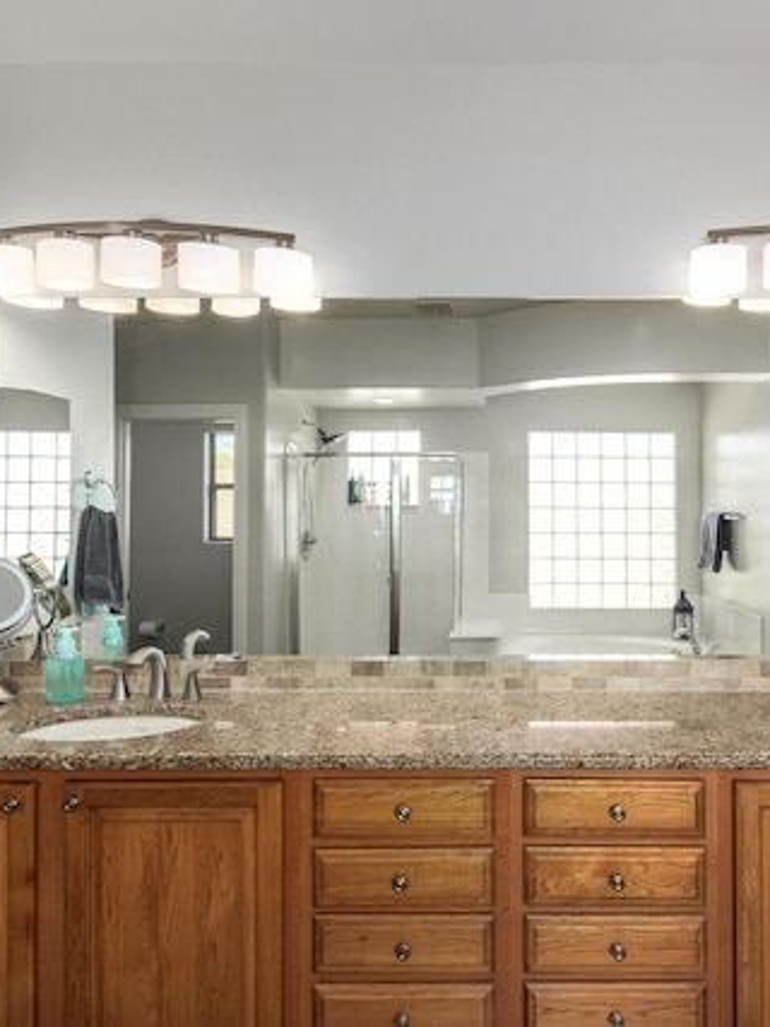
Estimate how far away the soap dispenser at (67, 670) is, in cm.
229.7
